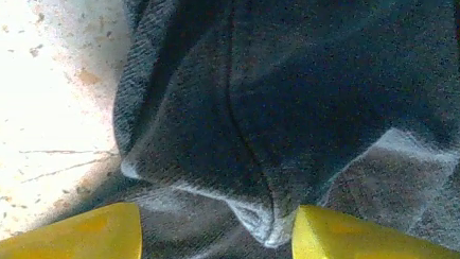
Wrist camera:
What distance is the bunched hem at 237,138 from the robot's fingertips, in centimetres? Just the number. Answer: 2.4
